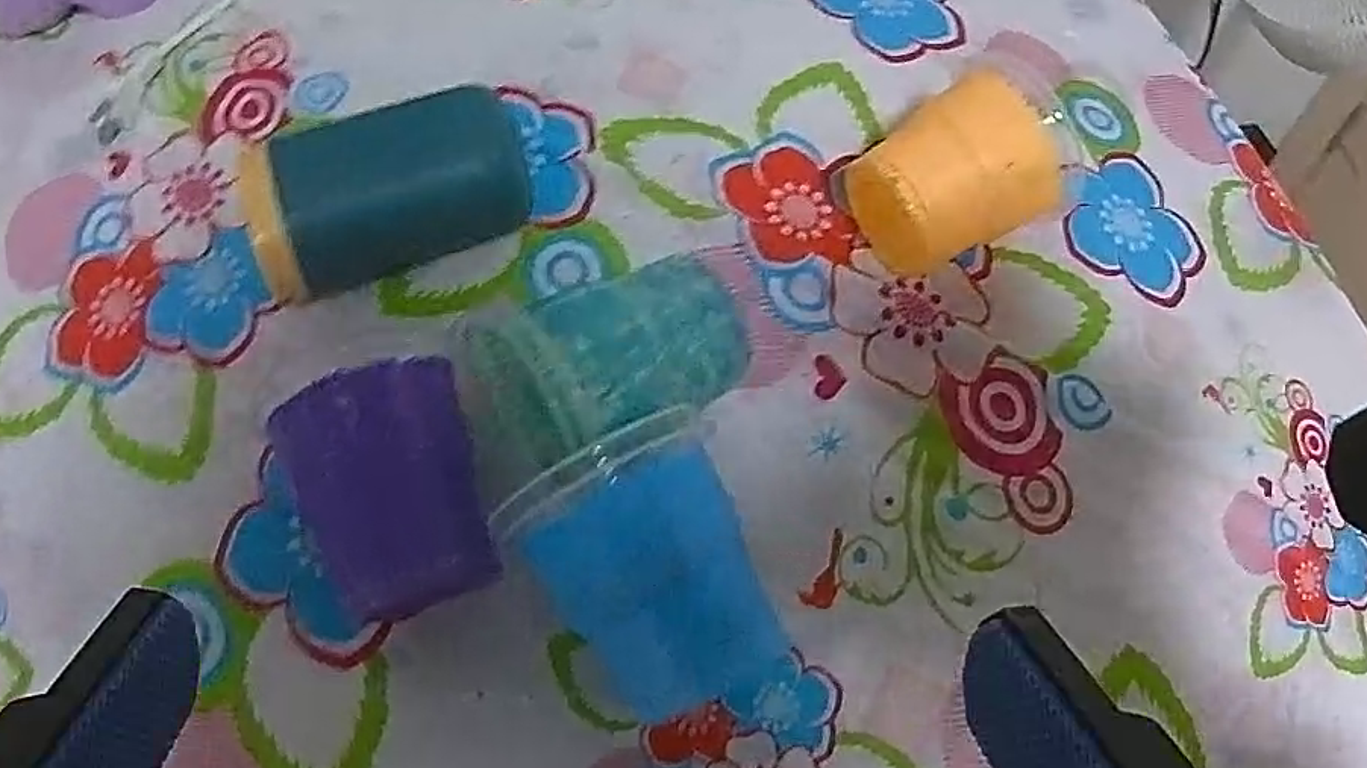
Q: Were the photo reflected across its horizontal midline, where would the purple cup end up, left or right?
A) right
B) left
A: B
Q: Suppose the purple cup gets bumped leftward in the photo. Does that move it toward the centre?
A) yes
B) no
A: B
